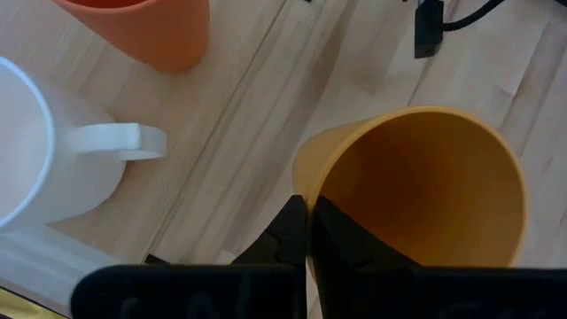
How far forward must the end effector still travel before its fingertips draw level with the handle at (135, 140)?
[a] 1.7 centimeters [b] 3.3 centimeters
b
How far forward must the end effector still travel before its fingertips draw level with the mug at (67, 150)?
2.5 centimeters
Quick one: lateral offset from the jaws to the mug at (67, 150)?
[a] 10.8 centimeters to the left [b] 10.8 centimeters to the right
a
I need to line up with the handle at (135, 140). How far sideways?
[a] 8.1 centimeters to the right [b] 8.1 centimeters to the left
b
quick one: wrist camera frame, up or down for the fingers to point at the mug at (67, 150)
[a] down [b] up
b
Up or down, going by the wrist camera, to point the end effector at the handle at (135, 140)?
[a] up [b] down
a
